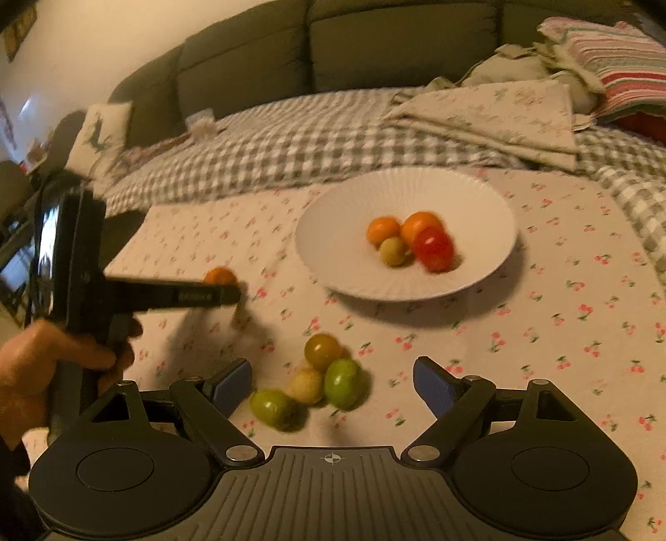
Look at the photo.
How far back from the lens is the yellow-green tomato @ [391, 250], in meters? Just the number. 0.275
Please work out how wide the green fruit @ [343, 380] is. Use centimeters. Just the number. 2.6
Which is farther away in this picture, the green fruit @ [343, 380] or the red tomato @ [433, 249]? red tomato
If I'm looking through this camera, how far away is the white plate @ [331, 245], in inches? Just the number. 12.3
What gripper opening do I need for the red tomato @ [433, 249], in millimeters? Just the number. 39
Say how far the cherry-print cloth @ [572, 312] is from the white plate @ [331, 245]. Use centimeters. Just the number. 23.7
